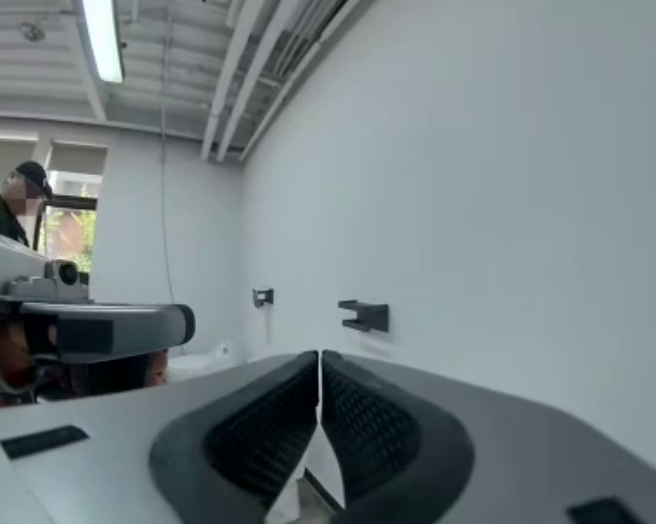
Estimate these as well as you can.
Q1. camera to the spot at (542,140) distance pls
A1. 44.5 cm.

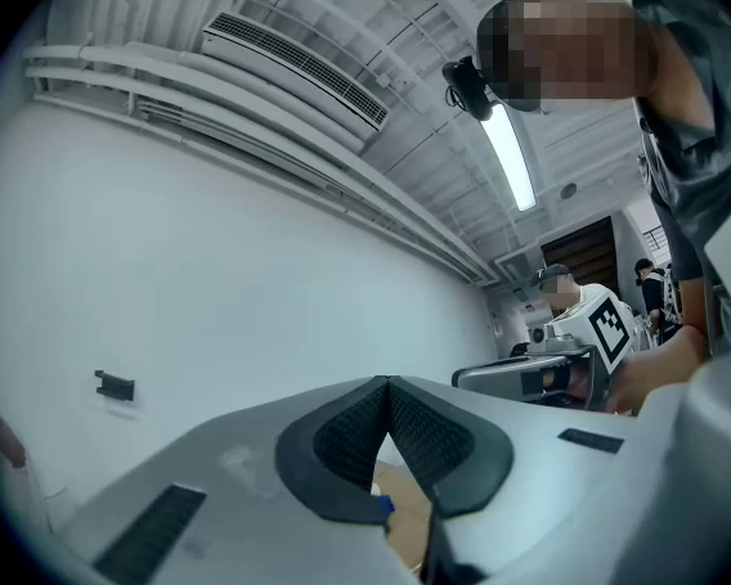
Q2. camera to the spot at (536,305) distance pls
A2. 412.6 cm.

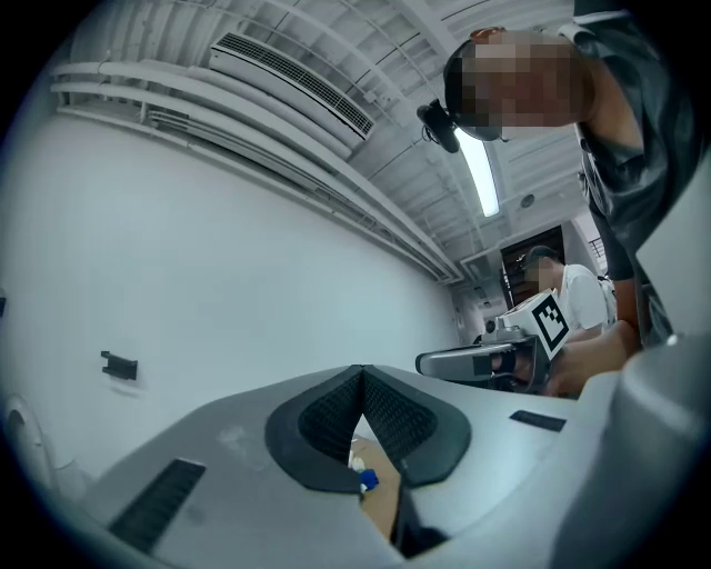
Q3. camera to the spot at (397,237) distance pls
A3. 226.3 cm.

